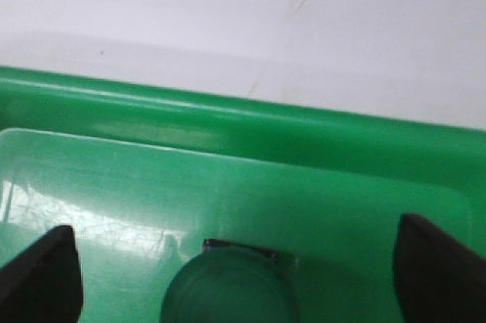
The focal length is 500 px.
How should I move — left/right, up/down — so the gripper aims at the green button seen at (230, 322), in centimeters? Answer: 0.3 cm left; 2.3 cm down
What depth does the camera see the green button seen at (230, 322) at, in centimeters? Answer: 13.0 cm
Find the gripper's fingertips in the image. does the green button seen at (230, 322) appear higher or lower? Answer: lower
